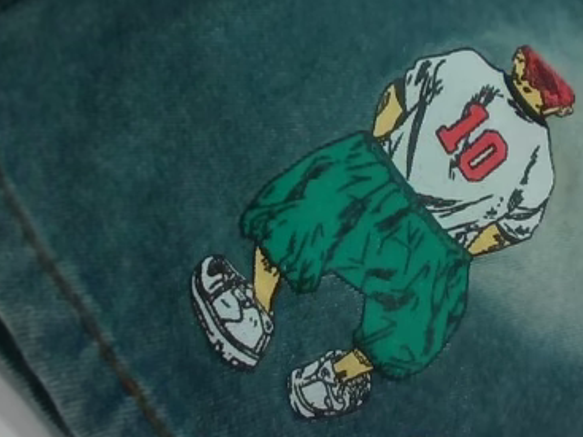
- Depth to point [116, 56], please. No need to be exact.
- around 23 centimetres
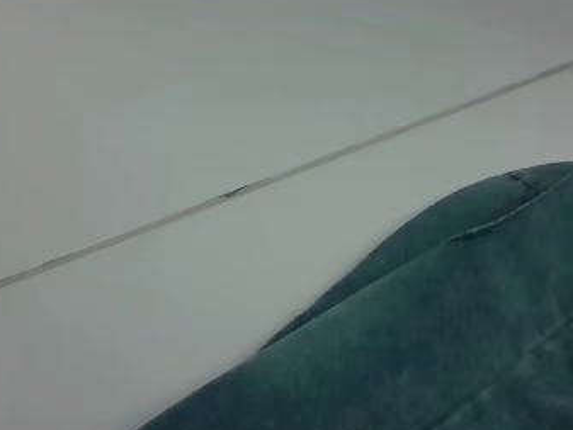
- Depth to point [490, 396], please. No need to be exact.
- around 38 centimetres
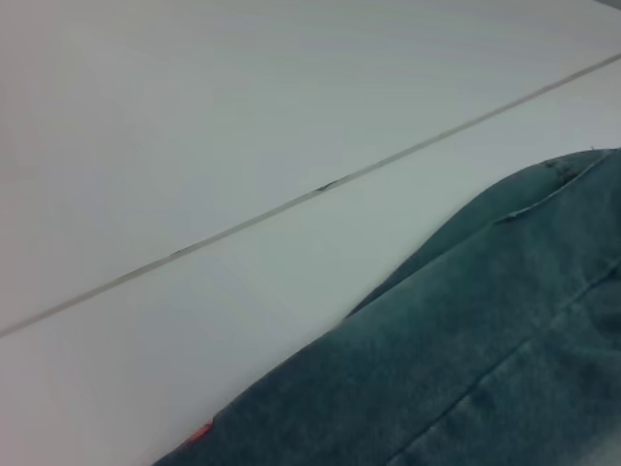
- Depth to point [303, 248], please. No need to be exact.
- around 45 centimetres
